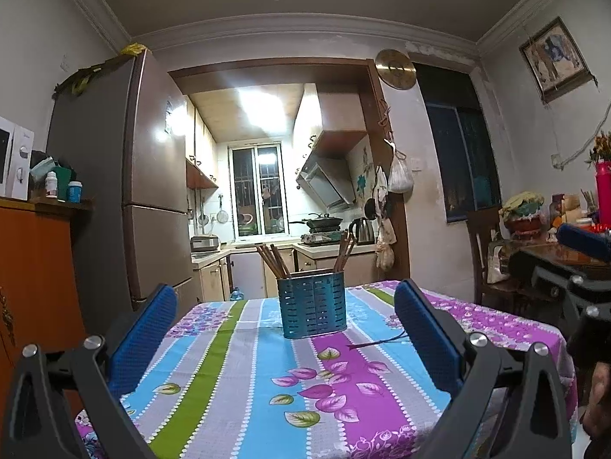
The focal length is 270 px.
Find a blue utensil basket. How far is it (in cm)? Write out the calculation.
Pixel: (311, 297)
Endpoints: (280, 307), (345, 300)
Apparent size = √((345 - 280)² + (307 - 300)²) = 65 px
Real size ≈ 14.2 cm
Distance = focal length × real size / apparent size = 270 × 14.2 / 65 = 59.0 cm
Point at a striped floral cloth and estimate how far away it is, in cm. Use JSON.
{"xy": [228, 400], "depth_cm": 30.1}
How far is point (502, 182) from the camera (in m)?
1.75
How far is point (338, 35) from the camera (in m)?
1.64
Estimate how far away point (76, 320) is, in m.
0.66
